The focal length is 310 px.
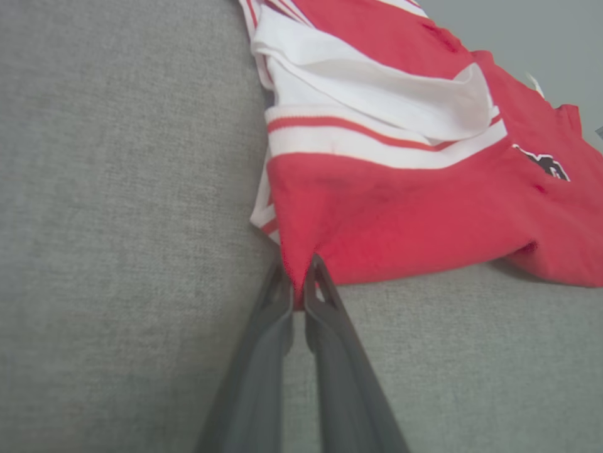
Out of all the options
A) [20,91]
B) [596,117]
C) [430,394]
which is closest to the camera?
[20,91]

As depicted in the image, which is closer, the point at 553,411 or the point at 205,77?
the point at 205,77

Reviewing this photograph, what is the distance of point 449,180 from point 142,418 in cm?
16.4

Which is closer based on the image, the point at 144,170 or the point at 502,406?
the point at 144,170

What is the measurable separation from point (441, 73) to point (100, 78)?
21.0 cm

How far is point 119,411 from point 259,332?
0.143 ft

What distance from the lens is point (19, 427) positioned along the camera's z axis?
0.214 ft

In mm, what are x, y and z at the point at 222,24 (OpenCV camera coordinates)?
(-37, -95, 147)

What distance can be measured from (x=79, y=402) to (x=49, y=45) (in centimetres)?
11.3

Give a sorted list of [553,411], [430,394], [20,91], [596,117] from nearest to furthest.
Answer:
[20,91]
[430,394]
[553,411]
[596,117]

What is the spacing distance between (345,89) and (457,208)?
0.269 feet

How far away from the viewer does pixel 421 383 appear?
11.9 centimetres

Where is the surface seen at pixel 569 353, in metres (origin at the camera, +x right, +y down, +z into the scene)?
(0.162, 0.077, 0.174)

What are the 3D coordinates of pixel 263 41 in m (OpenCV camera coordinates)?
(-0.017, -0.082, 0.137)

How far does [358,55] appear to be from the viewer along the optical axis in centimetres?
14.6

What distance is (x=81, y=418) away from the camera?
7.1 cm

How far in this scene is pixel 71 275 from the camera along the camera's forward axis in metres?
0.080

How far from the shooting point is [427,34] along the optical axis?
23.7cm

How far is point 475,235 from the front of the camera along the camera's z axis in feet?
0.496

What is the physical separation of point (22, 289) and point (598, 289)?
328 mm

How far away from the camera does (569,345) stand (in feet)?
0.583

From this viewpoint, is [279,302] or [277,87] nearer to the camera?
[279,302]

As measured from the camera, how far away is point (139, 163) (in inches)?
3.93
